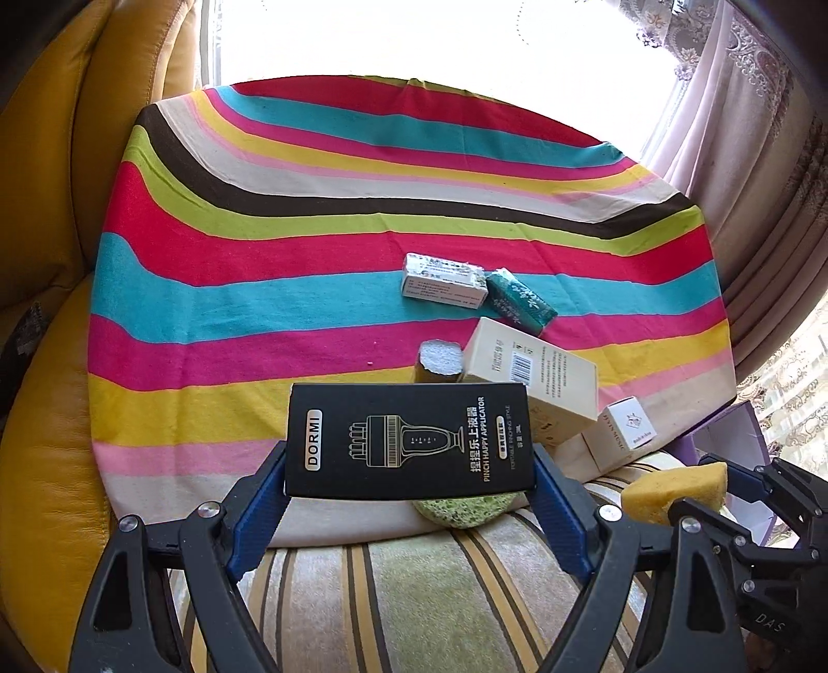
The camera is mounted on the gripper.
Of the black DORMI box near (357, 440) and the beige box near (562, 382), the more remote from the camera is the beige box.
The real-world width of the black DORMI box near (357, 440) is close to 4 centimetres.
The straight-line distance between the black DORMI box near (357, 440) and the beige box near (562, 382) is 15 centimetres.
